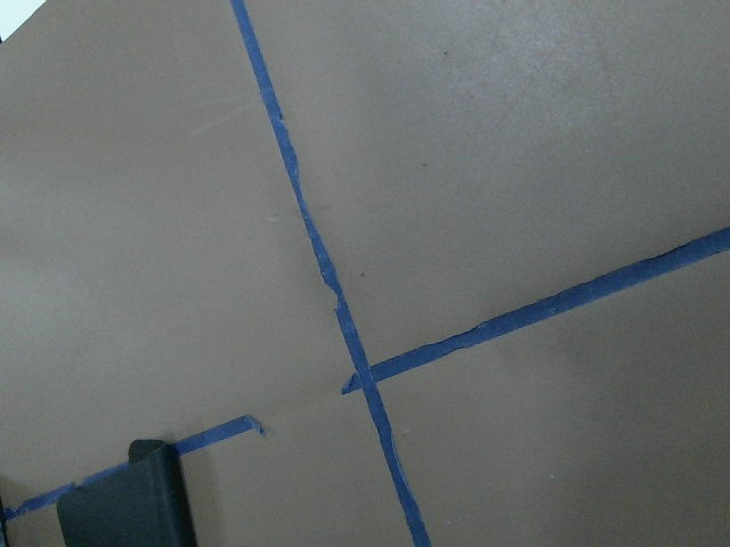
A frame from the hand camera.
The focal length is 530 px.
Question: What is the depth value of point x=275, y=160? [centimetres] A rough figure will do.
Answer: Roughly 35 cm

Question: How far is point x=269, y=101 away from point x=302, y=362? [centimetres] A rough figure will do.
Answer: Roughly 18 cm

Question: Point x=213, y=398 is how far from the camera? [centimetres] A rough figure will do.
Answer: Roughly 37 cm

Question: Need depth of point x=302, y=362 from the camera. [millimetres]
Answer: Roughly 337 mm

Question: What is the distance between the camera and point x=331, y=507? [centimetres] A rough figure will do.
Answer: Roughly 32 cm

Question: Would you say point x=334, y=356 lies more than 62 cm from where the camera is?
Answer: Nope

